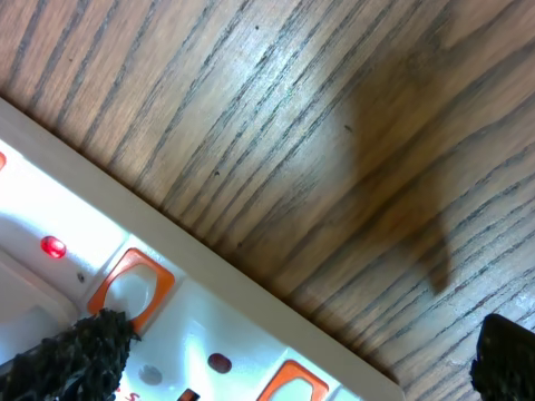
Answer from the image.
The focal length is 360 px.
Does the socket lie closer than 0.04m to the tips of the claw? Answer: no
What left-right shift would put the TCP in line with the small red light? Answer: left 0.066m
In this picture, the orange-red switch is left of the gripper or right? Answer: left
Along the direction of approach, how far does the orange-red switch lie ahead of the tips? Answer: approx. 0.007m
